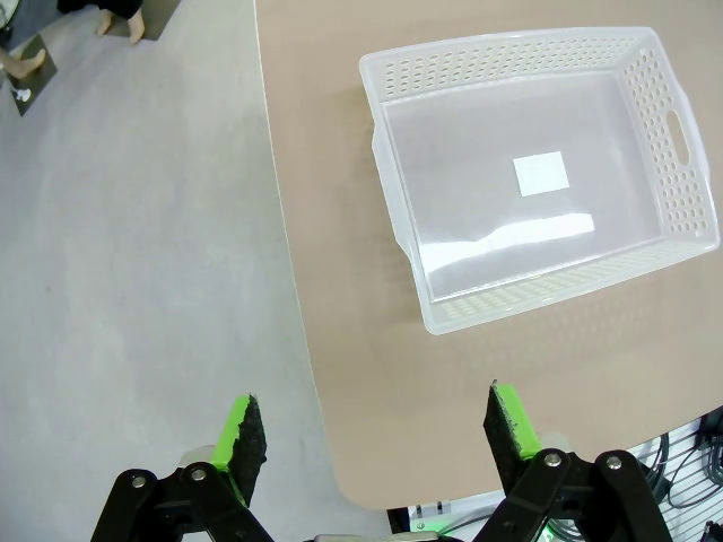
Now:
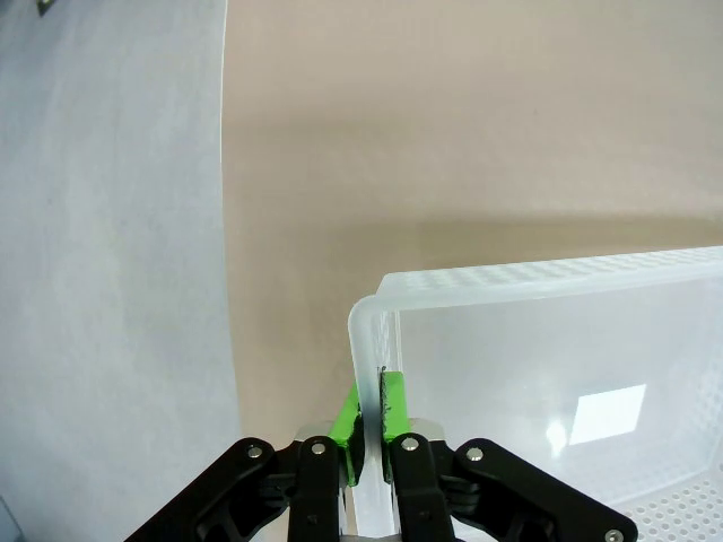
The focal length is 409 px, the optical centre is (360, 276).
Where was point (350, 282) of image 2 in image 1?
[359, 162]
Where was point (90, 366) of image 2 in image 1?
[106, 445]
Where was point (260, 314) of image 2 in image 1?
[304, 198]
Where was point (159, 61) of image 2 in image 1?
[140, 145]
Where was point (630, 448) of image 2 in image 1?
[585, 249]
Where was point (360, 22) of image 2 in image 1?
[337, 28]
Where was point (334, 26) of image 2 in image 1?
[323, 32]
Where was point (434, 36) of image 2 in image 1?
[378, 28]
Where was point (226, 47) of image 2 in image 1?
[261, 52]
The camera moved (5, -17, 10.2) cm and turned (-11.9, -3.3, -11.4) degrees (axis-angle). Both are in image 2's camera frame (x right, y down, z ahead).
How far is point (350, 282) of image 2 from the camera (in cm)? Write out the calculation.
In image 1: (359, 162)
Lens distortion: small
Corrected for the turn = (359, 162) rotated by (11.9, 3.3, 11.4) degrees = (417, 68)
Parallax in y = 68 - 282 = -214 px
Pixels from centre = 68 - 276 = -208 px
Depth = (focal length * move down - pixels from centre * move ahead) / parallax = (409 * (-17) - (-208) * 10.2) / (-214) = (-6953 - (-2121.6)) / (-214) = -4831.4 / (-214) = 22.6 cm
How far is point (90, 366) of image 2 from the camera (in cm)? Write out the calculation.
In image 1: (106, 445)
Lens distortion: too large to triangulate
Depth ≈ 131.1 cm
